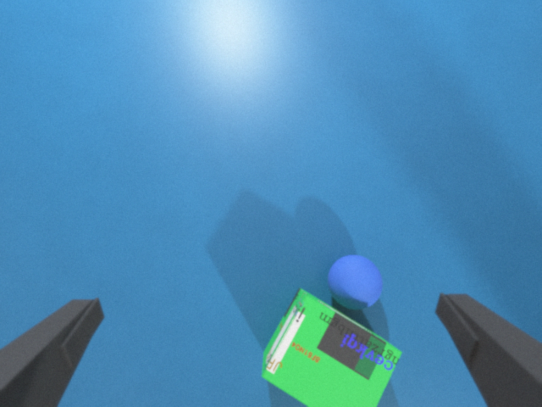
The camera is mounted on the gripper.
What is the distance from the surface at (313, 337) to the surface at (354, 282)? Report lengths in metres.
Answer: about 0.05 m
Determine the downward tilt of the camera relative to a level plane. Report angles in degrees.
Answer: about 80°
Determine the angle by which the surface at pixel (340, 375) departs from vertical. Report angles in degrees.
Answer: about 90°
